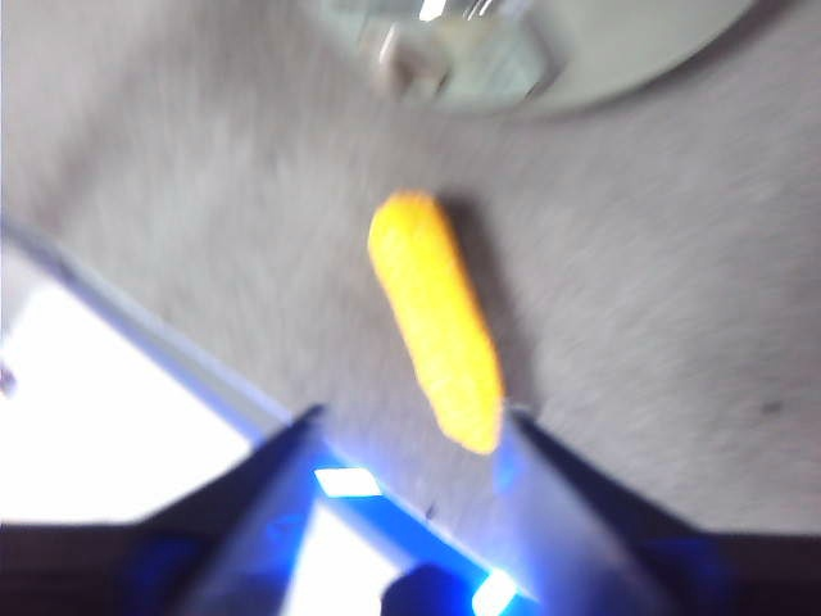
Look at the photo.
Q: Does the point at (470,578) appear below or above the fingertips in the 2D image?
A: The point at (470,578) appears below the fingertips in the 2D image.
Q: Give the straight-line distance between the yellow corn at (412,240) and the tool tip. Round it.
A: The yellow corn at (412,240) sits 17 cm from the gripper's fingertips.
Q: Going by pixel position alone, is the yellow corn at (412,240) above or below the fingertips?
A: In the picture, the yellow corn at (412,240) is above the fingertips.
